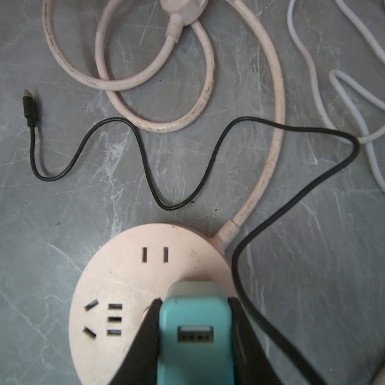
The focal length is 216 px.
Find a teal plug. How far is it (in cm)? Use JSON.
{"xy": [194, 336], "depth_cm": 7.5}
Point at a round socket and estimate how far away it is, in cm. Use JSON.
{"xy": [129, 277], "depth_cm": 12.4}
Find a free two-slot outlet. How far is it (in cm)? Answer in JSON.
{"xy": [155, 254], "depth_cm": 12.5}
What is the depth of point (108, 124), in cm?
17.5
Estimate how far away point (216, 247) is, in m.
0.14
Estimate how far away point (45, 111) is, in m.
0.18
